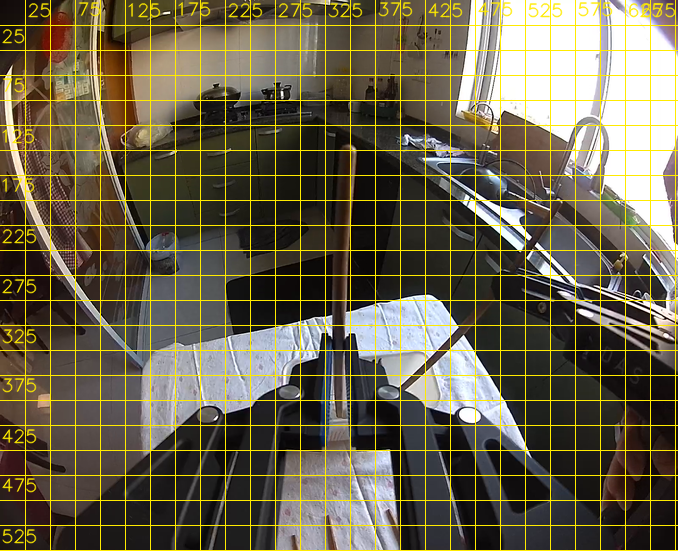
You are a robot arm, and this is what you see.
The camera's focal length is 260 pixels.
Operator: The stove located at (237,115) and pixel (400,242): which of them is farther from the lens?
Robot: stove located at (237,115)
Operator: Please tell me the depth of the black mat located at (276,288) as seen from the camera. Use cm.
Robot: 144.8
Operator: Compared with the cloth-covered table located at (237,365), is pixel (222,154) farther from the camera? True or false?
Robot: true
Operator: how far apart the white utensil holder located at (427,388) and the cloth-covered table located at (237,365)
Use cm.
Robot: 30.0
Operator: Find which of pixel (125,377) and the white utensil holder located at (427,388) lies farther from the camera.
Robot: pixel (125,377)
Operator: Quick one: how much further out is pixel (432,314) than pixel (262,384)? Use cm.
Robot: 11.1
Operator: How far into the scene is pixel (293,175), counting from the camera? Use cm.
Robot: 166.7
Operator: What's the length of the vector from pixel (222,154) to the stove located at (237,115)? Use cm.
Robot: 33.6
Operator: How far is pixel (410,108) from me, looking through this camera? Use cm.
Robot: 139.4
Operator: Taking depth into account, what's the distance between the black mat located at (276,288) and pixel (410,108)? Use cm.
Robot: 142.8
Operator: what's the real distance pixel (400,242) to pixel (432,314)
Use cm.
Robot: 59.9
